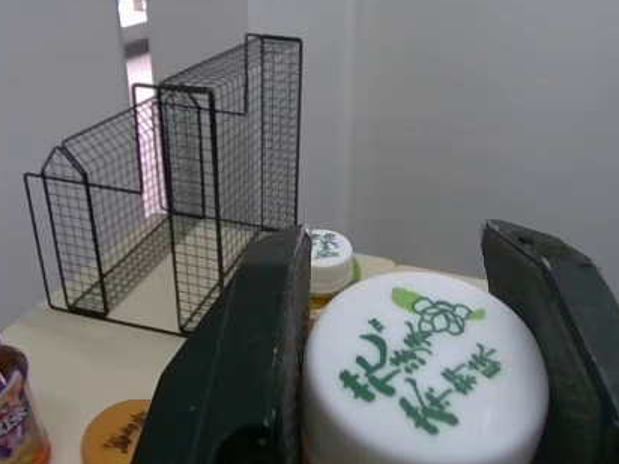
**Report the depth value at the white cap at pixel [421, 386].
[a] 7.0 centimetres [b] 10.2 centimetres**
[a] 7.0 centimetres

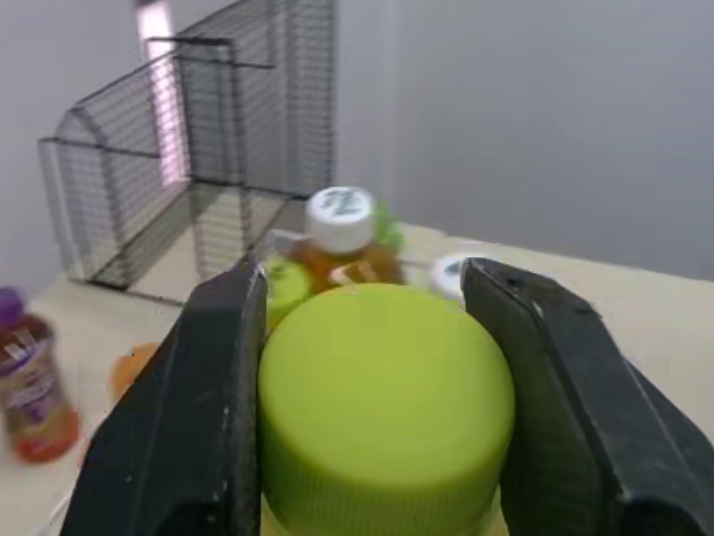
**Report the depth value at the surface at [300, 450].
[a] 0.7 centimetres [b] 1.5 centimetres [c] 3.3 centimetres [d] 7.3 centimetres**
[d] 7.3 centimetres

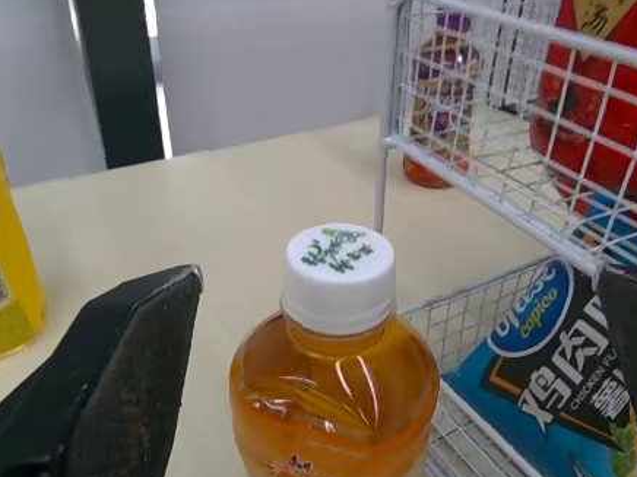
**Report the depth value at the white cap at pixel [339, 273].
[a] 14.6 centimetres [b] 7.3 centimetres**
[a] 14.6 centimetres

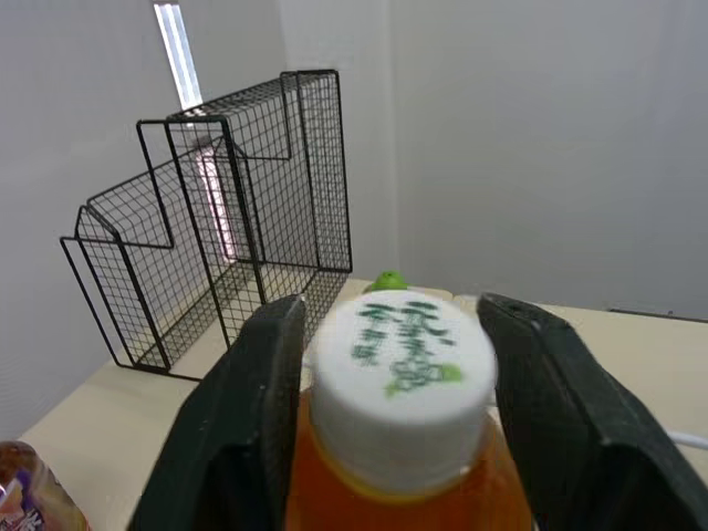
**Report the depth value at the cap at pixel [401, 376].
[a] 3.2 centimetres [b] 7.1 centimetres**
[b] 7.1 centimetres

